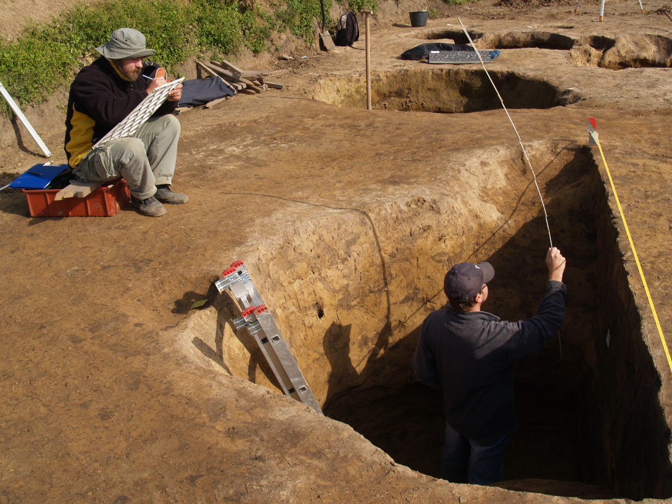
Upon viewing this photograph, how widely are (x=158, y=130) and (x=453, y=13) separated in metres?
12.2

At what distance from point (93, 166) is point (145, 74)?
1134mm

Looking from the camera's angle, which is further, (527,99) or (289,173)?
(527,99)

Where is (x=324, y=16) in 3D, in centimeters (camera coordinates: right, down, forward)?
(-23, -466, 1197)

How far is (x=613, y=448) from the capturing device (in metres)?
4.17

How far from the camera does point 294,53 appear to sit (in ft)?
37.2

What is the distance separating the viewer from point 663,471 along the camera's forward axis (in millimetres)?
2859

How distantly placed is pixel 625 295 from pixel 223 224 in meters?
3.03

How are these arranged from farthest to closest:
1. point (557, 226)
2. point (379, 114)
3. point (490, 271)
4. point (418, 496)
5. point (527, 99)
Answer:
point (527, 99), point (379, 114), point (557, 226), point (490, 271), point (418, 496)

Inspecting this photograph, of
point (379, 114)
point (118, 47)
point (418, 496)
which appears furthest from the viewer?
point (379, 114)

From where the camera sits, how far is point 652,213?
15.2 feet

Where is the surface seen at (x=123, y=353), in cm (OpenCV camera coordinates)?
(-123, 59, 353)

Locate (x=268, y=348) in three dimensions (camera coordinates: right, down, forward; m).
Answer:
(-0.46, 0.66, 4.15)

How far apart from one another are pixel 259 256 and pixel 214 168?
2.02m

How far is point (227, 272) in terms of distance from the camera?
13.1 feet

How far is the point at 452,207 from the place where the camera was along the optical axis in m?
5.42

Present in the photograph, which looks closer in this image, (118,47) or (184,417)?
(184,417)

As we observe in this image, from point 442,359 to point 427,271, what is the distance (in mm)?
1761

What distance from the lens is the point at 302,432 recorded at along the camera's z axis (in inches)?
116

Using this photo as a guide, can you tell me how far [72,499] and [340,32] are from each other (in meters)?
11.2

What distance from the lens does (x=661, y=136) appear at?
6.04 meters

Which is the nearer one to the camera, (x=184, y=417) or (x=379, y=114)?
(x=184, y=417)

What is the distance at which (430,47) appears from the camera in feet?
36.1
